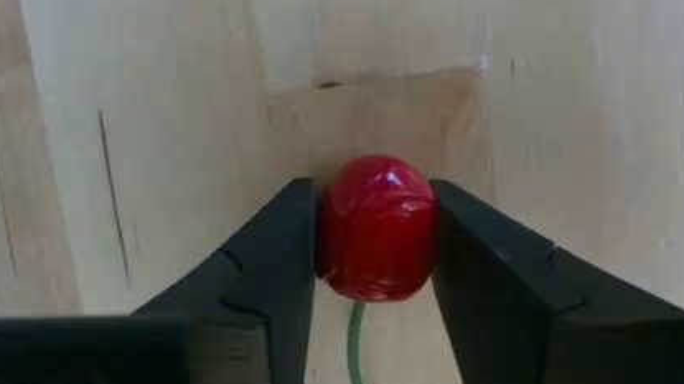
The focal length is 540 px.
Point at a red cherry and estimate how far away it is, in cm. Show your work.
Location: (379, 203)
Opposite edges: (373, 301), (380, 156)
Apparent span = √((380 − 373)² + (301 − 156)²) = 145 px
True span ≈ 2.6 cm
Depth = focal length × true span / apparent span = 540 × 2.6 / 145 = 9.7 cm
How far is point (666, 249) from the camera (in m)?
0.117
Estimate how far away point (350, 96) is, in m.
0.112
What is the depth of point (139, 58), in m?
0.112
